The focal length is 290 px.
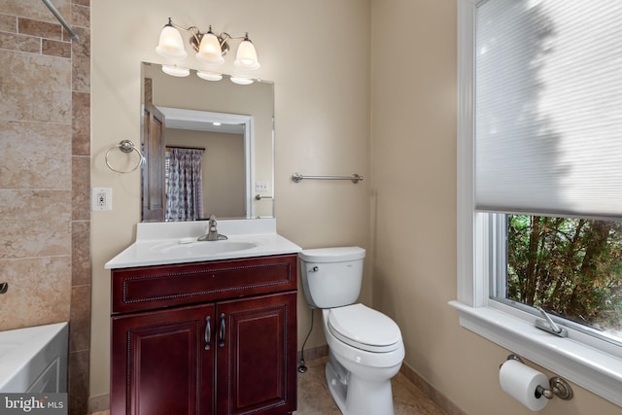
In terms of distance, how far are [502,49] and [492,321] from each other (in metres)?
1.16

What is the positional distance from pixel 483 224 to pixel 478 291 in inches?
12.3

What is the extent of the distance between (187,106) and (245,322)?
1257 millimetres

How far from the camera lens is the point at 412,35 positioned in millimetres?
1708

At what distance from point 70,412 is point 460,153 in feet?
7.76

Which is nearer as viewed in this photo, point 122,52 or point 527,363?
point 527,363

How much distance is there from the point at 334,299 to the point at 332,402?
1.78ft

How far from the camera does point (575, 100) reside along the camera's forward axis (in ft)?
3.20

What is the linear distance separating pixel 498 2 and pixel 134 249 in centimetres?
198

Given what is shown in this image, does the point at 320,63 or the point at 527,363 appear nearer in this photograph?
the point at 527,363

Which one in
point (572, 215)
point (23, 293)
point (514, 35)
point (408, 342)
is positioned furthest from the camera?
point (408, 342)

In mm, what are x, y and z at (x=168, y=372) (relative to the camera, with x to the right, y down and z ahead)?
(-582, 675, 1165)

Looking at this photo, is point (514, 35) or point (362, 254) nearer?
point (514, 35)

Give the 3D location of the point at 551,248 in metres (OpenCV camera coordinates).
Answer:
(0.98, 0.17, 1.16)

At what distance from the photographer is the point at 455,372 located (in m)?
1.45

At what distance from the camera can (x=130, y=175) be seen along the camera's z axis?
155 centimetres

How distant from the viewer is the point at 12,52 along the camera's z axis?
136cm

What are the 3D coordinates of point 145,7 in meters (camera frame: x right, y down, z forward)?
(-0.91, -1.10, 1.56)

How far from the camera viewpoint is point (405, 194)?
1790 mm

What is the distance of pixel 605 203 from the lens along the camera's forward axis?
0.90 metres

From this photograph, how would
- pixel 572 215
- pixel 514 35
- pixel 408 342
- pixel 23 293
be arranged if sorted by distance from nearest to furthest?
pixel 572 215, pixel 514 35, pixel 23 293, pixel 408 342

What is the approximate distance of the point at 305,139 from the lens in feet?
6.39

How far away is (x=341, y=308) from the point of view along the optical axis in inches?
65.6
